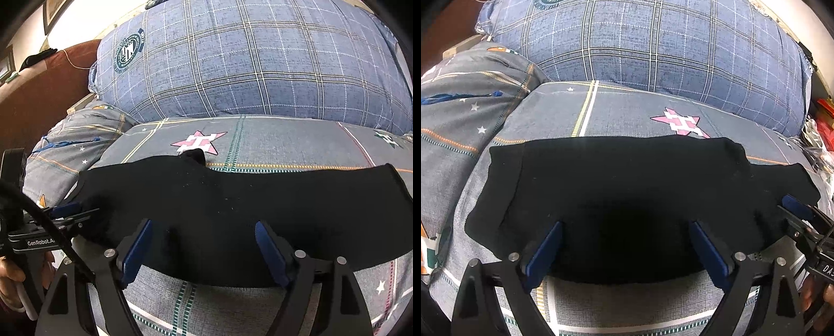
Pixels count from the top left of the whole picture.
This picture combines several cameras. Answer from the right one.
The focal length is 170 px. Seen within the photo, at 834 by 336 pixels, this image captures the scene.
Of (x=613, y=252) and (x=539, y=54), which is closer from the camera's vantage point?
(x=613, y=252)

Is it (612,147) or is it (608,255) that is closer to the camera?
(608,255)

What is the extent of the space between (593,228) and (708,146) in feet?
0.509

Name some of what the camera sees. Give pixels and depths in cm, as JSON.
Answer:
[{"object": "bed cover", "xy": [629, 114], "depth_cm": 25.8}, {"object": "pants", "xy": [629, 198], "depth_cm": 13.7}, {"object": "plaid pillow", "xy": [656, 47], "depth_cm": 30.9}]

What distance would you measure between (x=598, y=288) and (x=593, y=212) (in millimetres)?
65

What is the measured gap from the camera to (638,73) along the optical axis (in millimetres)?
353

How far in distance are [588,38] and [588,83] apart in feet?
0.380

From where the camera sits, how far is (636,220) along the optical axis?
12.8 centimetres

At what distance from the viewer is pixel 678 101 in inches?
13.30

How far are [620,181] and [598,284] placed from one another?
0.300 ft

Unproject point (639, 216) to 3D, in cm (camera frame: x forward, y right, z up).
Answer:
(13.0, 1.0, -3.9)

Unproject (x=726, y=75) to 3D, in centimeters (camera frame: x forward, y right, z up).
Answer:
(34.7, 27.4, 26.2)

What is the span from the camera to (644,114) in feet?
0.866

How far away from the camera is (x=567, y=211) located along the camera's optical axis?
0.123 metres

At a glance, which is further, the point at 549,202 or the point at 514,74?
the point at 514,74

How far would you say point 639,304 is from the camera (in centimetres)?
10.1

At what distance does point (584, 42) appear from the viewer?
0.945ft

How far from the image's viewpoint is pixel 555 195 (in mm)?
129
